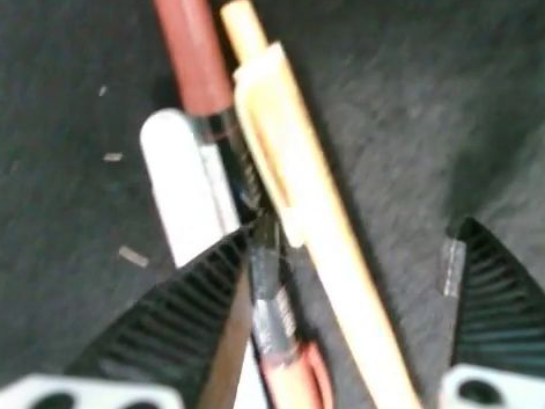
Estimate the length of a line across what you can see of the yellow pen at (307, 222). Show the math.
Real size ≈ 1.6 cm
Edges: (286, 231), (344, 208)
Size in the image = √((344 − 286)² + (231 − 208)²) = 62 px
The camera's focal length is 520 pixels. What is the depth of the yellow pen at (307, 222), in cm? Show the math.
Distance = focal length × real size ÷ size in the image = 520 × 1.6 ÷ 62 = 13.4 cm
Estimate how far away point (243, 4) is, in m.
0.115
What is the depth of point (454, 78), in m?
0.126
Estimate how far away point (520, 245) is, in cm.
14.8
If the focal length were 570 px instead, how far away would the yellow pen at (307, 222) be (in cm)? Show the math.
Distance = focal length × real size ÷ size in the image = 570 × 1.6 ÷ 62 = 14.7 cm
